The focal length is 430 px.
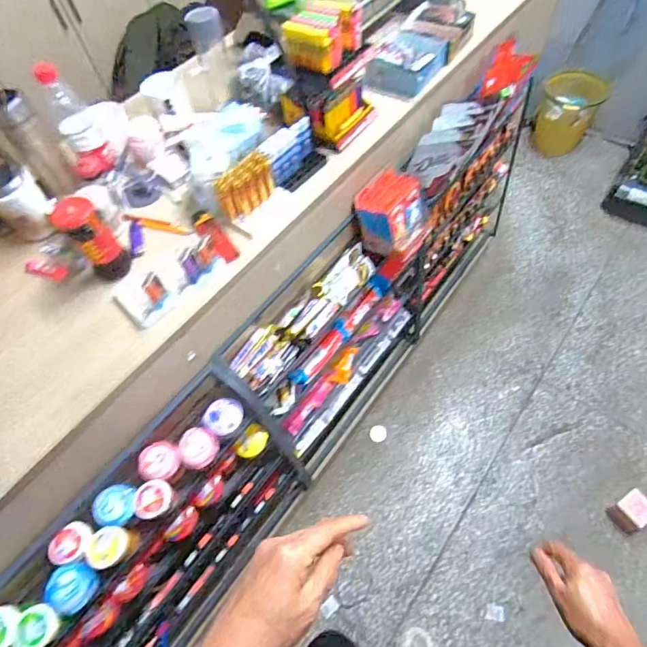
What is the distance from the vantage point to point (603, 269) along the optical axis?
69.07 inches

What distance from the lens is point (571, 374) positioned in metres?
1.52

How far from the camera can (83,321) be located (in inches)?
28.07

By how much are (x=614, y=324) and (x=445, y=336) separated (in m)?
0.63

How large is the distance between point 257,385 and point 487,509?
913mm

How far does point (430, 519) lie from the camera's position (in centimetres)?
130.6

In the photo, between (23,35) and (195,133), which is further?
(23,35)

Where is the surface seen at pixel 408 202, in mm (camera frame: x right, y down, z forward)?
(184, -263, 925)

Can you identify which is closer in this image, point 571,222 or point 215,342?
point 215,342

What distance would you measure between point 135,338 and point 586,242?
6.172 ft

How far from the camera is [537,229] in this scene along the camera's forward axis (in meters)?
1.87

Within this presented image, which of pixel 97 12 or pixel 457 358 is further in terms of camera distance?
pixel 97 12

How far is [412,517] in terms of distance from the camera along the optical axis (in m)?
1.31

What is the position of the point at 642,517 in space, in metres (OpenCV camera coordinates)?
(0.898, 0.547, 1.198)

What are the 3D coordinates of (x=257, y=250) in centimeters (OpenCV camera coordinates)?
(-11.7, -12.8, 75.1)

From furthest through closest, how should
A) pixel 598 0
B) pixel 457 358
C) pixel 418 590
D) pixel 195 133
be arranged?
pixel 598 0 → pixel 457 358 → pixel 418 590 → pixel 195 133

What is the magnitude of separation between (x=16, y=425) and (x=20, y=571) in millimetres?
241

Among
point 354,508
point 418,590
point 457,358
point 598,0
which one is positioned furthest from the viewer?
point 598,0

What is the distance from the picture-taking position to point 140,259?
744 millimetres

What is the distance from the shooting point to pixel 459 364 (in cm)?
157.6

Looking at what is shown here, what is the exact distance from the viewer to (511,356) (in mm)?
1576

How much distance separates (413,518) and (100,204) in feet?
3.92

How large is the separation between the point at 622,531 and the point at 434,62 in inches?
52.89
